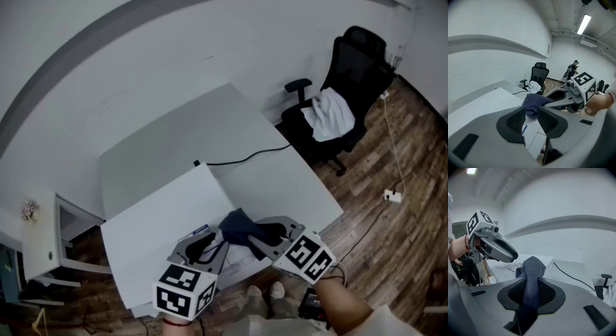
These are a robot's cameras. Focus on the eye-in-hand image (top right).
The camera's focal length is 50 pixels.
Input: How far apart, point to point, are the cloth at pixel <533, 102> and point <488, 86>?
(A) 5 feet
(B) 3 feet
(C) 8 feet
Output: B
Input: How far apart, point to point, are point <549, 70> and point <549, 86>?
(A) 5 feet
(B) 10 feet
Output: A
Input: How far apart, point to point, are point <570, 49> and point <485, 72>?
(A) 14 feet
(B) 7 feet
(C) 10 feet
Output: A
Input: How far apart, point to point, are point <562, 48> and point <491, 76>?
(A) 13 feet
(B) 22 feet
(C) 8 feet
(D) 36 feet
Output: A
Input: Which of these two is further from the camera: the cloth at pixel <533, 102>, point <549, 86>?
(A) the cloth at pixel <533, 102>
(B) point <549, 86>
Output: B
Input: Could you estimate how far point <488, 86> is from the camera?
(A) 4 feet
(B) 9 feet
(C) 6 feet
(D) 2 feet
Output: D
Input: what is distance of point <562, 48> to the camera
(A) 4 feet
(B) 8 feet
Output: B
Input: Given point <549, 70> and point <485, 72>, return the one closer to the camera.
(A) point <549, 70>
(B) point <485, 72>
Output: B
